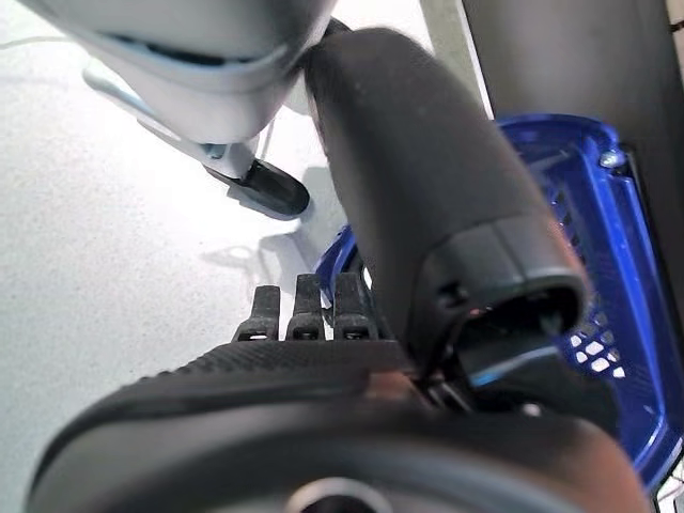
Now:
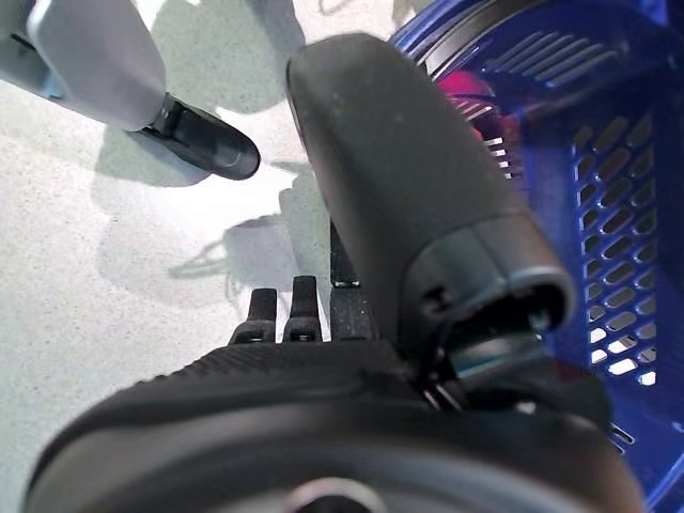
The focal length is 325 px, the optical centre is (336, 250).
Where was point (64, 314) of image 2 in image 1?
[158, 314]
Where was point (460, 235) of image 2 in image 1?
on the gripper
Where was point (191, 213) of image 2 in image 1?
[256, 239]
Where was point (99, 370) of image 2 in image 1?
[180, 359]
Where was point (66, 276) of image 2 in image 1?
[162, 284]
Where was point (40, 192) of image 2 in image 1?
[148, 222]
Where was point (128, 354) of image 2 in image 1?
[202, 347]
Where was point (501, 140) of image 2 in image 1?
hidden
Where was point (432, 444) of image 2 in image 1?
on the gripper
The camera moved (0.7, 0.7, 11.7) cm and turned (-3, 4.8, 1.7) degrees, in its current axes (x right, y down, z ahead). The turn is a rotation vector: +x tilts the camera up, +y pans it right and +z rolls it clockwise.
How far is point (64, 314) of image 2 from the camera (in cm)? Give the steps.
In image 1: (158, 314)
Lens distortion: small
With the camera's turn undone = (158, 314) rotated by (3, -4.8, -1.7) degrees = (125, 305)
Parallax in x = 125 - 64 = 61 px
Pixels from centre = 125 - 336 = -211 px
Depth = (focal length * move right - pixels from centre * move ahead) / parallax = (325 * 0.7 - (-211) * 11.7) / 61 = (227.5 - (-2468.7)) / 61 = 2696.2 / 61 = 44.2 cm
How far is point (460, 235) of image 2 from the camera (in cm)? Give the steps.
In image 1: it moves with the camera, so can't triangulate
Depth: about 5.5 cm
